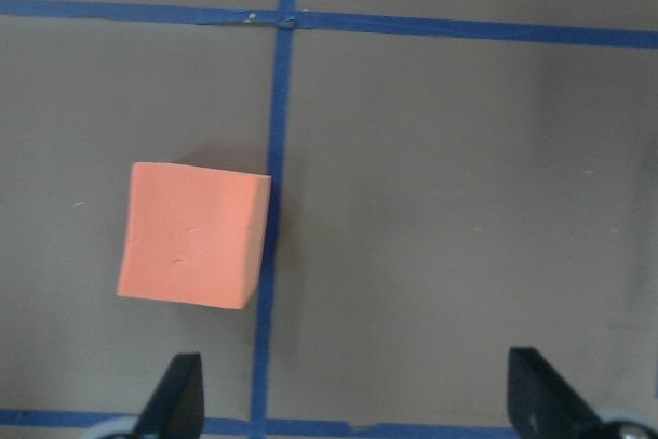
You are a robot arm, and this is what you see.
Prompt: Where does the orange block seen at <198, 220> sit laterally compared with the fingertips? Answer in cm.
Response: Left 6.6 cm.

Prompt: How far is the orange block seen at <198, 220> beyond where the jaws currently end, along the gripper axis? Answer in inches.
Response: About 2.9 in.

